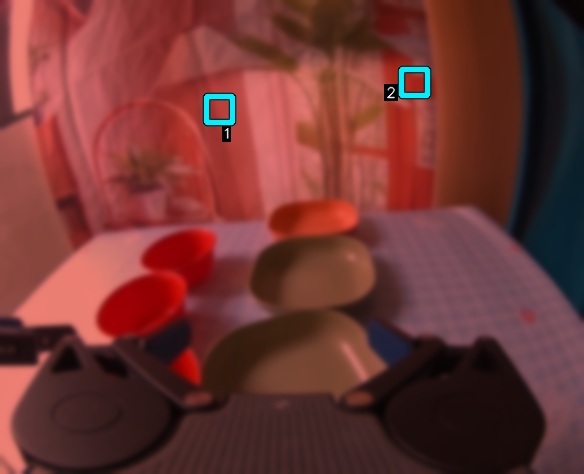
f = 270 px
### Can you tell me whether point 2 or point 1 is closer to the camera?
Point 2

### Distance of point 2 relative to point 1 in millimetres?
418 millimeters

